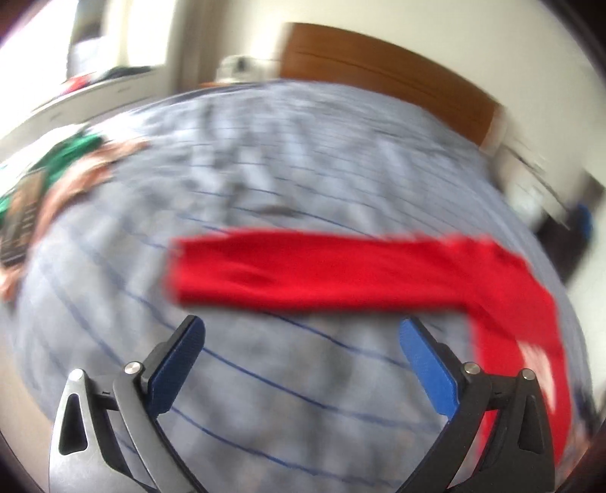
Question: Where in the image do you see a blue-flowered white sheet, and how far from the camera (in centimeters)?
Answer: I can't see the blue-flowered white sheet here.

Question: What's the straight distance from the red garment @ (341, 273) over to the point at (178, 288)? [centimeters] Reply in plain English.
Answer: Estimated: 14.2 centimetres.

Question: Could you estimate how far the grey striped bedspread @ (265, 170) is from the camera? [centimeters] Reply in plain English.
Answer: Its depth is about 33.5 centimetres.

